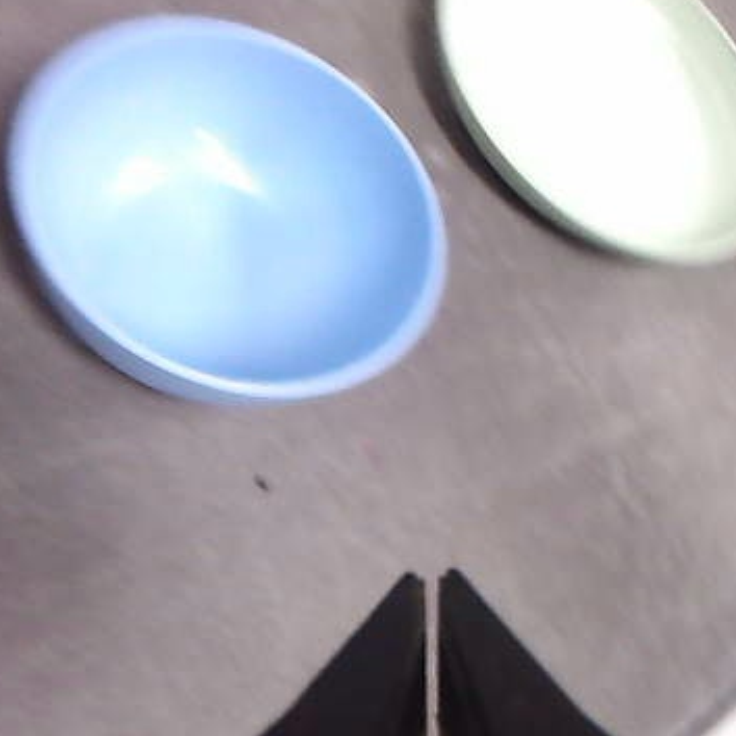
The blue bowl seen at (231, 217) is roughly 0.140 meters across.
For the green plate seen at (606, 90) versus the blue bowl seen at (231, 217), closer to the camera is the blue bowl.
